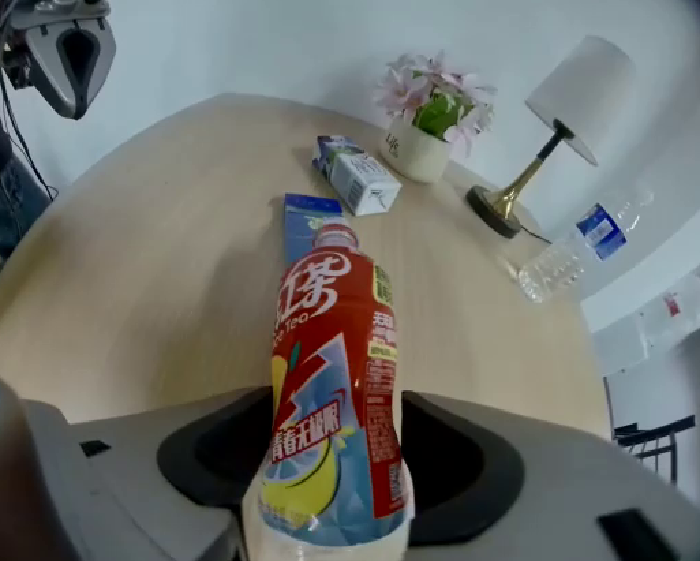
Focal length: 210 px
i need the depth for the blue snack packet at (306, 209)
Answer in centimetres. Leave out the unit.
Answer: 19.8
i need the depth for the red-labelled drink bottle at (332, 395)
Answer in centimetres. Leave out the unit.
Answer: 7.2
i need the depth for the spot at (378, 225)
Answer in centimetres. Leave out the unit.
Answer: 23.5
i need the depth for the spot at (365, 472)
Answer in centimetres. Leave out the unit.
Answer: 5.8
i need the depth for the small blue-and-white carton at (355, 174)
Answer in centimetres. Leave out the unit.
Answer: 21.1
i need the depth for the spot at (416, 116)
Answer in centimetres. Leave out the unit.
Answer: 26.8
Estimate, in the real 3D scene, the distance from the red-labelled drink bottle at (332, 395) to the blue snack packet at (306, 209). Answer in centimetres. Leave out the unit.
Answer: 17.4
